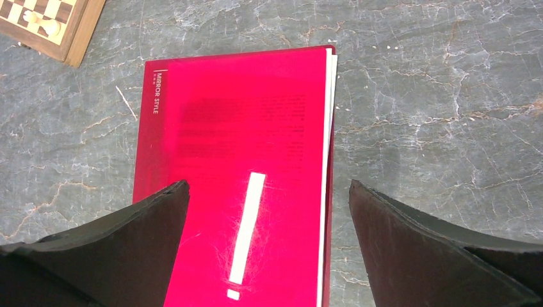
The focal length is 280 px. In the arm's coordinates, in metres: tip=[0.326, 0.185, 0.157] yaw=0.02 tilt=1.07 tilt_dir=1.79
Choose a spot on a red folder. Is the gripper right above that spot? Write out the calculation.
Red folder: pixel (236, 133)
Where the gripper would land: (316, 190)
Offset right in the image ≈ -0.089 m
Offset up in the image ≈ 0.064 m
Image right, in the arm's axes = (cos(yaw), sin(yaw)) = (cos(0.02), sin(0.02)) = (1.000, 0.020)
Image up, in the arm's axes = (-sin(yaw), cos(yaw)) = (-0.020, 1.000)
Move = offset right × image right + offset up × image up = -0.089 × (1.000, 0.020) + 0.064 × (-0.020, 1.000) = (-0.090, 0.062) m
New position = tip + move = (0.326, 0.185) + (-0.090, 0.062) = (0.236, 0.247) m
Length of the move = √((-0.090)² + 0.062²) = 0.109 m
Lined up (within 0.02 m)? 0.109 ≥ 0.02, so no
